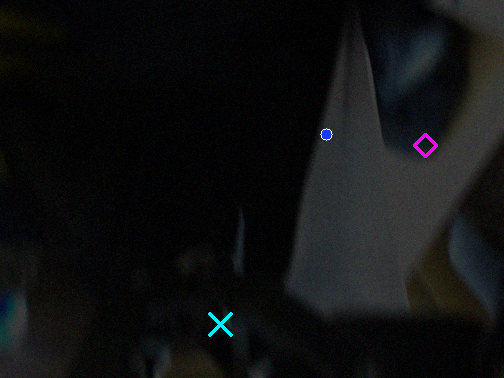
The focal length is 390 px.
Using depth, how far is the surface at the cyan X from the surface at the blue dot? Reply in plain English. The distance from the surface at the cyan X to the surface at the blue dot is 14.6 centimeters.
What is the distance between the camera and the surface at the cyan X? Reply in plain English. Along the camera's viewing axis, the surface at the cyan X is 11.7 centimeters out.
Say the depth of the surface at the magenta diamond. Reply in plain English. From where the picture was taken, the surface at the magenta diamond is about 33.4 centimeters away.
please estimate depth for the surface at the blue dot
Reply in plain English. The photo places the surface at the blue dot at a depth of 23.0 centimeters.
